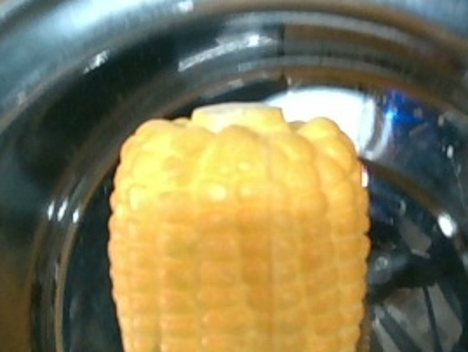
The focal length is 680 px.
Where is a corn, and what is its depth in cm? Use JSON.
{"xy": [239, 225], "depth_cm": 11.2}
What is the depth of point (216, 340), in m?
0.114
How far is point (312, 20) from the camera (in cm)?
16.5
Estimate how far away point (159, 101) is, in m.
0.203
